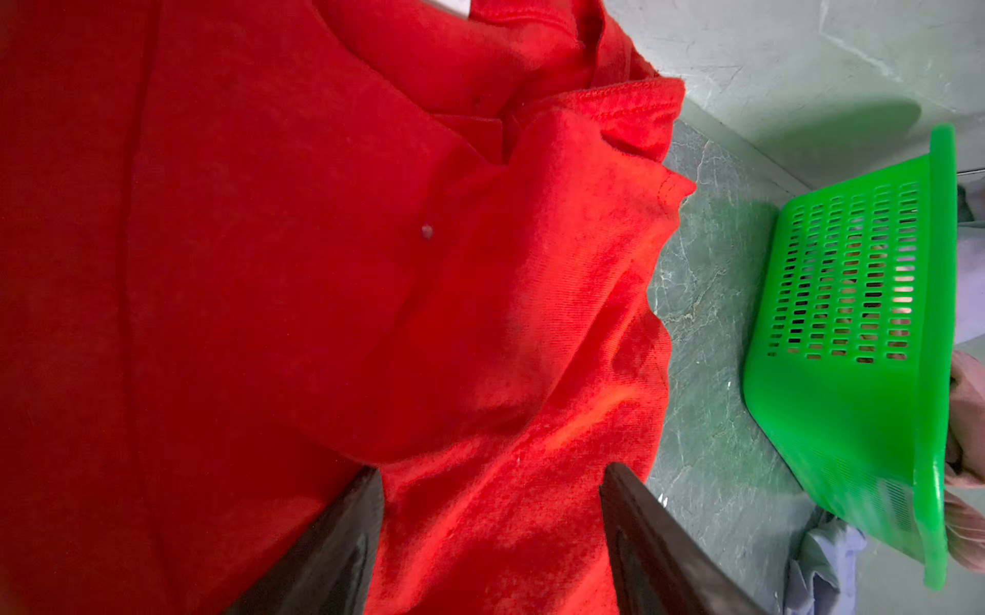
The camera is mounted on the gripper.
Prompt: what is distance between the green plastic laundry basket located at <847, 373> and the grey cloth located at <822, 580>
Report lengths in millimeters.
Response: Around 303 mm.

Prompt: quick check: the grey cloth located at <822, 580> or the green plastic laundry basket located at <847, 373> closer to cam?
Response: The nearer one is the green plastic laundry basket.

